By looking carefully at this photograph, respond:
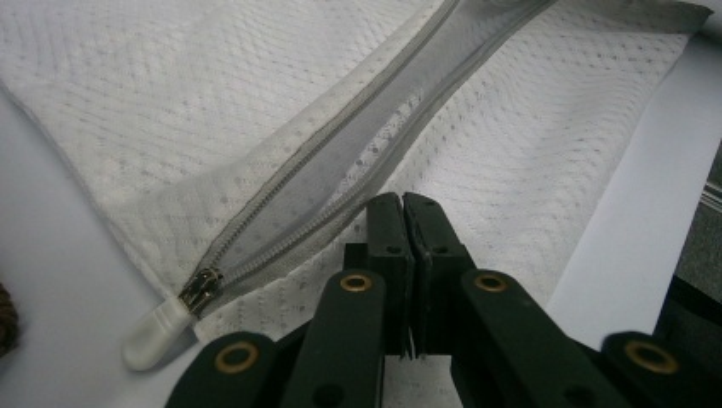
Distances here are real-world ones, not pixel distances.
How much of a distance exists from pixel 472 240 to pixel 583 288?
0.141 feet

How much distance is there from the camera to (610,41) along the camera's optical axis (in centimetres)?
18.0

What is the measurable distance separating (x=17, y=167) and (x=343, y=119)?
4.18 inches

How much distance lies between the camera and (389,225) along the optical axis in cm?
8.5

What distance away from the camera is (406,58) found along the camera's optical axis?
14.3cm

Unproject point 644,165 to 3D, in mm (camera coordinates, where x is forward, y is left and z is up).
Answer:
(144, -111, 15)

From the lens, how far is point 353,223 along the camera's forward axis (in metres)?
0.099

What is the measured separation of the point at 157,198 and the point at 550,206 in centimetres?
11.4

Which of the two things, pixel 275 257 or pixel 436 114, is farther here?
pixel 436 114

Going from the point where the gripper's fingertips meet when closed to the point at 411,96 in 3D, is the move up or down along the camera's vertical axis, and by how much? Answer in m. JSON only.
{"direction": "up", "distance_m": 0.046}

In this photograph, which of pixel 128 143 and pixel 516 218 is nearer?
pixel 516 218

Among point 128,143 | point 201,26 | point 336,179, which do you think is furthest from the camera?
point 201,26

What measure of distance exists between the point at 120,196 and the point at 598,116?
17.1 centimetres

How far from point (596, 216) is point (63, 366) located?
0.534 ft

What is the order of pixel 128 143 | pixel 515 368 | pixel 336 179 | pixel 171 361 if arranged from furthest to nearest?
pixel 128 143
pixel 336 179
pixel 171 361
pixel 515 368

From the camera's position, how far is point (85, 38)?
153mm

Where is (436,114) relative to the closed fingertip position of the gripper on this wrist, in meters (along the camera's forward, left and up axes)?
(0.018, -0.017, 0.039)

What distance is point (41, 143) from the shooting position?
0.125 metres

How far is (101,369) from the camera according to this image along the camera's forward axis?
0.089 m

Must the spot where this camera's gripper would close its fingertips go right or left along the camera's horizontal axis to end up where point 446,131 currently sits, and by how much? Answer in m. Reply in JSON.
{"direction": "right", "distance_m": 0.020}

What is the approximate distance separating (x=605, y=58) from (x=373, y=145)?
137mm

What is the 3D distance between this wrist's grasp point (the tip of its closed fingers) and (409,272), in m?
0.037

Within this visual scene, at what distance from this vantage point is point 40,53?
14.8cm

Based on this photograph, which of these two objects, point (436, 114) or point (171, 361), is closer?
point (171, 361)

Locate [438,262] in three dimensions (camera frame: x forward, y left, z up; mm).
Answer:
(73, -15, -12)

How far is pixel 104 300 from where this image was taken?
3.86 inches

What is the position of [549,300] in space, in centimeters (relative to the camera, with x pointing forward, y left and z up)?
(10.9, -5.5, -2.8)
